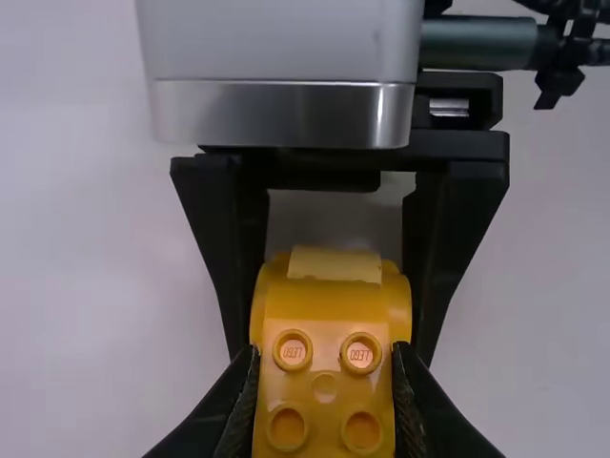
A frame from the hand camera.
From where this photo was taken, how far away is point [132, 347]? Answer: 6.1 inches
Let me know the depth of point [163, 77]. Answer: 2.9 inches
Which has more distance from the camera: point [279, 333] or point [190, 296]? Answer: Point [190, 296]
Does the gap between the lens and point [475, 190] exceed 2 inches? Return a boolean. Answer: True
